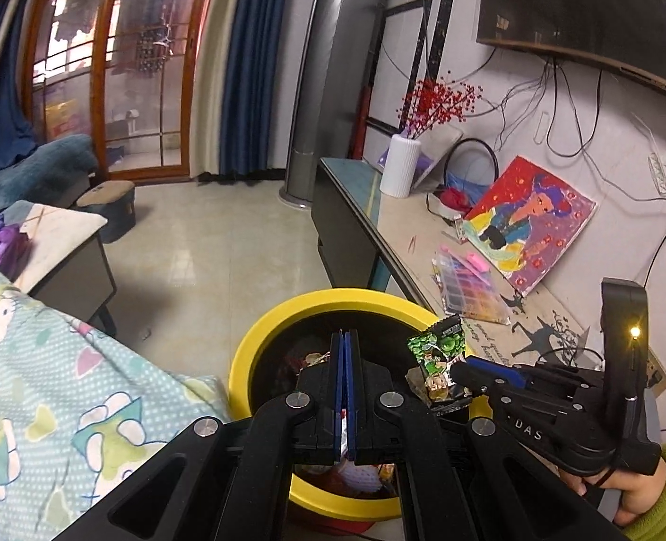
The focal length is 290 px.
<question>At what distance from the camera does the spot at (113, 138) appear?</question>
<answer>Relative to the camera, the spot at (113, 138) sits at a depth of 161.9 centimetres.</answer>
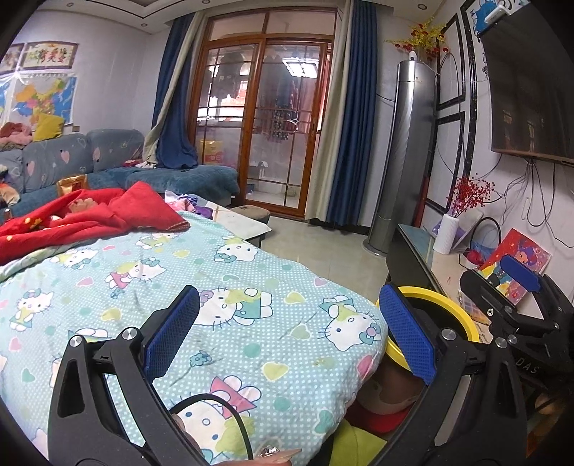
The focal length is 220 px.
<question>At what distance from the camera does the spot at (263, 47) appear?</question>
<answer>Relative to the camera, the spot at (263, 47) sits at a depth of 195.1 centimetres.</answer>
